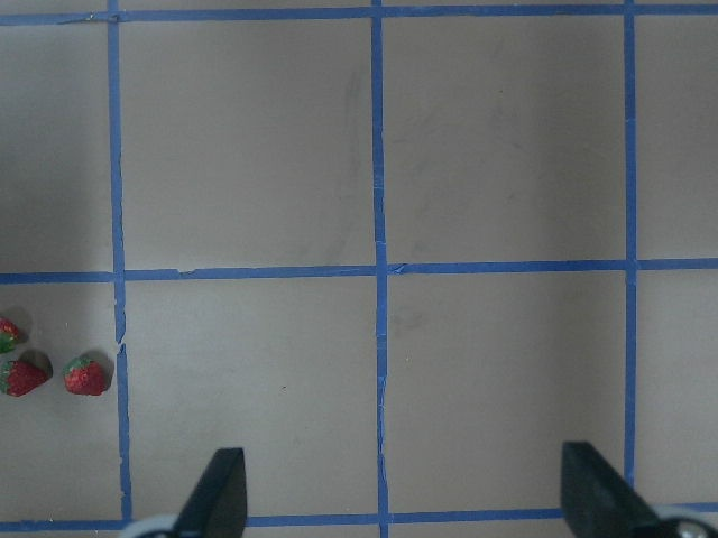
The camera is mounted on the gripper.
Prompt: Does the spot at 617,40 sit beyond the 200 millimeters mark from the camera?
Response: Yes

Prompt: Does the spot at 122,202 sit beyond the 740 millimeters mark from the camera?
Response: No

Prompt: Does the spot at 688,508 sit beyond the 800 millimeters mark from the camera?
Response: No

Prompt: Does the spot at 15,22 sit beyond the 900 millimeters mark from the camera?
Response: No

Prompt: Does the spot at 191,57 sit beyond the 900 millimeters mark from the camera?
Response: No

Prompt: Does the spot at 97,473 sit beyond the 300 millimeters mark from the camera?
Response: Yes

